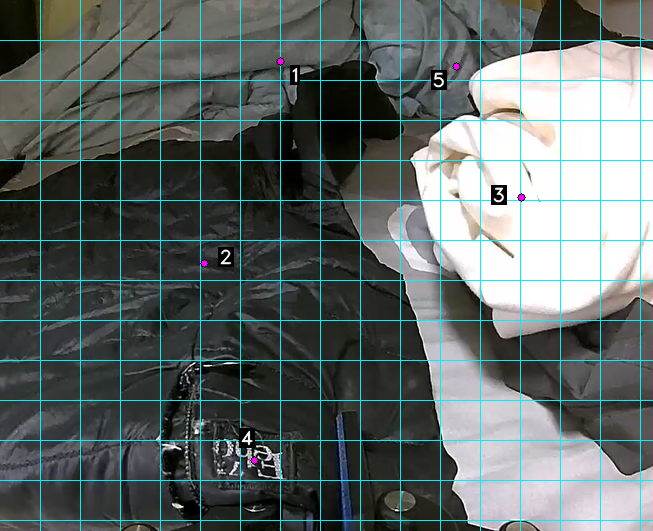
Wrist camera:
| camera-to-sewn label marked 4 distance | 3.4 inches |
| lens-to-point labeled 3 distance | 6.0 inches |
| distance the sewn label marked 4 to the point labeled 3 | 5.6 inches |
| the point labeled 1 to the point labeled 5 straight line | 12.7 inches |
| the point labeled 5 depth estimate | 25.5 inches |
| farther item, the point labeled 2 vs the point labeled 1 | the point labeled 1 |
